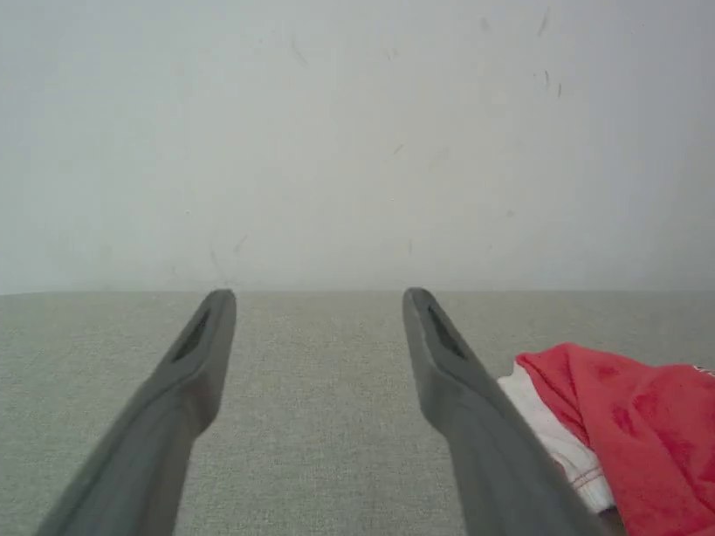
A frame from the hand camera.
**Question:** So how far away from us is the garment near column 696, row 443 in this picture in millimeters?
**Answer:** 194 mm

**Question:** Would you say the surface at column 486, row 504 or the surface at column 246, row 319 is farther from the camera?
**Answer:** The surface at column 246, row 319

**Question:** Is the surface at column 618, row 286 at less than 420 mm from the camera? Reply YES or NO.
**Answer:** NO

**Question:** The surface at column 551, row 503 nearer to the lens than the surface at column 576, row 25? Reply YES or NO.
**Answer:** YES

**Question:** the depth at the surface at column 562, row 433 in millimeters?
**Answer:** 243 mm

**Question:** The surface at column 19, row 518: less than 110 mm from camera? Reply YES or NO.
**Answer:** NO

